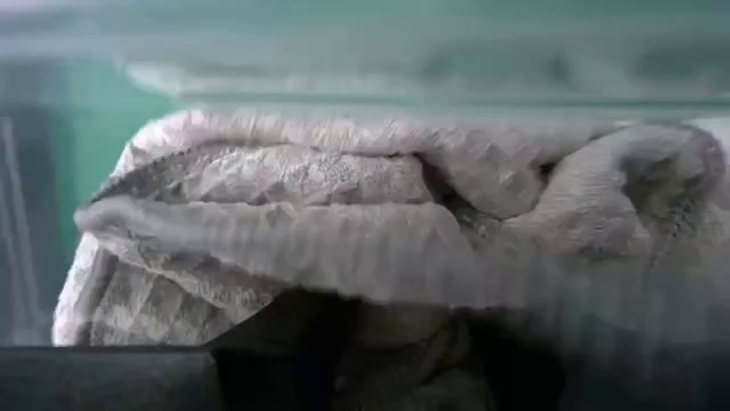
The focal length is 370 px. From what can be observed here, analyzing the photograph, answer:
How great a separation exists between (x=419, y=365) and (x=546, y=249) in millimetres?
41

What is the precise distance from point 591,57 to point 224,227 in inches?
4.76

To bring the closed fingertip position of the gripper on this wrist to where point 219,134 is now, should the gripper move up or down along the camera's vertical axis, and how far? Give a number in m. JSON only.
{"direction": "up", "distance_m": 0.040}

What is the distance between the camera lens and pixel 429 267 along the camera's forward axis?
8.4 centimetres

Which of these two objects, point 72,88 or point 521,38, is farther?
point 72,88

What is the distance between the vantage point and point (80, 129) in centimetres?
18.3

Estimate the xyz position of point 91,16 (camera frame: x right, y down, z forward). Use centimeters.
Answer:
(-11.9, -8.3, 15.8)

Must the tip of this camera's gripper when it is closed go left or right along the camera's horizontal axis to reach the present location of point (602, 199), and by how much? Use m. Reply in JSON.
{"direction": "right", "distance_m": 0.046}

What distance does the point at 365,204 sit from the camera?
8.9 centimetres

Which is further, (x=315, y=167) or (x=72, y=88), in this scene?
(x=72, y=88)

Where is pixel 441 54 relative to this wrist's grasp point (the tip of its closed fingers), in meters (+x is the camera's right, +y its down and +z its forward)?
(0.015, -0.072, 0.016)

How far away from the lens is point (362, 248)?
0.085 metres

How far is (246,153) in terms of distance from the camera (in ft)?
0.323

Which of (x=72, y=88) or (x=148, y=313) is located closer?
(x=148, y=313)

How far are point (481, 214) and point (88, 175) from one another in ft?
0.664

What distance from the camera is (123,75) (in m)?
0.165

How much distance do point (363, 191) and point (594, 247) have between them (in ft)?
0.185

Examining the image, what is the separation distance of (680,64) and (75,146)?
0.846 feet

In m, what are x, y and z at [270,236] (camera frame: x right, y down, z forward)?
(-0.023, 0.007, 0.087)

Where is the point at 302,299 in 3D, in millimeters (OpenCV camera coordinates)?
(-13, 18, 75)

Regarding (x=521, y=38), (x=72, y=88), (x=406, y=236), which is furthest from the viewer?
(x=72, y=88)

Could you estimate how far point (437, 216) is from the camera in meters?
0.088

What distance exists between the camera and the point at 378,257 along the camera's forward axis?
0.084 metres

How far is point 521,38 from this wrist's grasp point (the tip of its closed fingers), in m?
0.086

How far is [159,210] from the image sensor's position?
0.303ft

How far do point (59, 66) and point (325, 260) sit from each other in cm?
17.9

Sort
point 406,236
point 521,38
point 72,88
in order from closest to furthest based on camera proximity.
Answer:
point 406,236 → point 521,38 → point 72,88
